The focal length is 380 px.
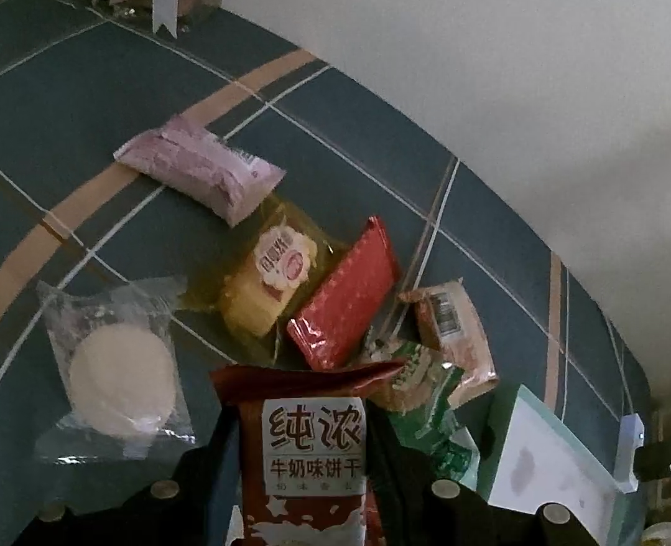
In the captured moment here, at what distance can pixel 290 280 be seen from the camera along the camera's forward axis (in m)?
0.217

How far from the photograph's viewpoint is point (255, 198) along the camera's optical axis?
256 millimetres

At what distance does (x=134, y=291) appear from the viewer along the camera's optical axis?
0.585 feet

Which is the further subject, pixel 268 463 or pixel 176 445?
pixel 176 445

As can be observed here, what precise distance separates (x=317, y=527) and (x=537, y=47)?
48.1 cm

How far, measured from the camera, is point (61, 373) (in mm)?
141

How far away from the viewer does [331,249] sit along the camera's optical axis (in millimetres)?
252

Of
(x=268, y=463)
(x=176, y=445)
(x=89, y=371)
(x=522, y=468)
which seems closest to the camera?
(x=268, y=463)

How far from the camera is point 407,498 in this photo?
76 mm

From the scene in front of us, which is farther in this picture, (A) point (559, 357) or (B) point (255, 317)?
(A) point (559, 357)

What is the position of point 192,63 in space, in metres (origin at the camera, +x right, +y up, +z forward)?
(-0.139, 0.219, 0.330)

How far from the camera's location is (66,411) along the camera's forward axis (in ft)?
0.510

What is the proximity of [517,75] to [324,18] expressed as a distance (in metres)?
0.241

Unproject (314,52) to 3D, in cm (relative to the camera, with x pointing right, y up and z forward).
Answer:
(-2.1, 29.0, 44.0)

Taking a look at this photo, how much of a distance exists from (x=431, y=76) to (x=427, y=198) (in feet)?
0.552

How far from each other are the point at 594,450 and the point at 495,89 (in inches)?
18.09

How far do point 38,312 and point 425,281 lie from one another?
0.295 meters

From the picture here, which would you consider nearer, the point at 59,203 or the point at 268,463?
the point at 268,463

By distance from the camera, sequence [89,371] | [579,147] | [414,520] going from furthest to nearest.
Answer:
[579,147]
[89,371]
[414,520]

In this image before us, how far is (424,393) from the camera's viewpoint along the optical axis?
8.80 inches

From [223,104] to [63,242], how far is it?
0.195m

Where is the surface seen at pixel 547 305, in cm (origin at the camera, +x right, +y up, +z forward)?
(26.9, -3.4, 42.7)

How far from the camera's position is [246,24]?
0.417 metres
